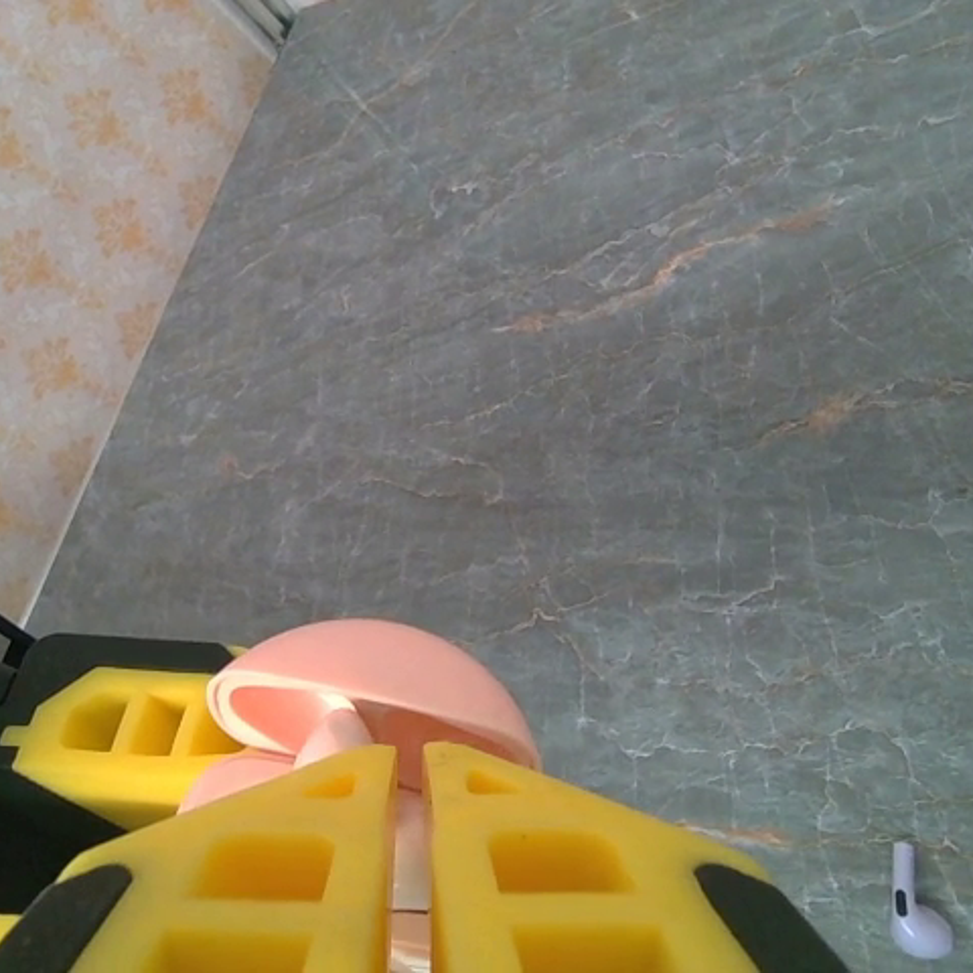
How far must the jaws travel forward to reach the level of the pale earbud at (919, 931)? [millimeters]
Approx. 90 mm.
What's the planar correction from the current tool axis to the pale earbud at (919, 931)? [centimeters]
Move the gripper 16 cm to the right and 16 cm down.
